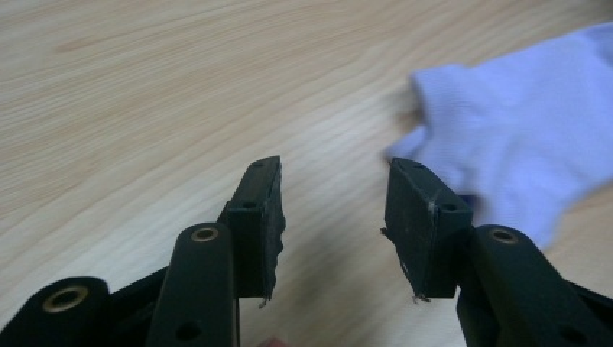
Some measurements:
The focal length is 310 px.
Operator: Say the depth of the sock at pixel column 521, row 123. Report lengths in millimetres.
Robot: 158 mm
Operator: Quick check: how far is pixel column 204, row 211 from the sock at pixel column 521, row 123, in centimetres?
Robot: 16.1 cm
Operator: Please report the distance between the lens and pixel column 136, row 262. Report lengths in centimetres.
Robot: 12.5 cm
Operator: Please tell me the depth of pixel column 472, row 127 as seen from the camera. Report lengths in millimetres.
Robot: 150 mm
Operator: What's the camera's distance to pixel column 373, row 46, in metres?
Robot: 0.191 m
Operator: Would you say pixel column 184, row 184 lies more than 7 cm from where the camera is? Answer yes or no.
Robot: Yes
